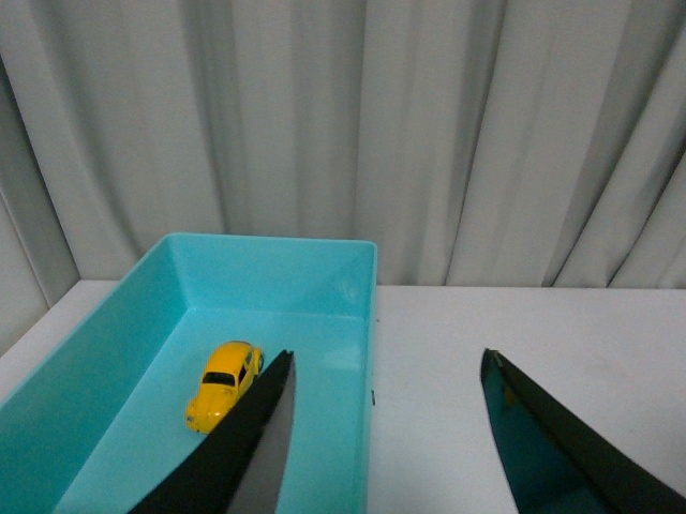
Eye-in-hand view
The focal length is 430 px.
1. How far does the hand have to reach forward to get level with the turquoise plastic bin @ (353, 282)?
Roughly 33.6 cm
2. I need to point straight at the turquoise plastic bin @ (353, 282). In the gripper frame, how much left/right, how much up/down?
Right by 0.4 cm and down by 19.4 cm
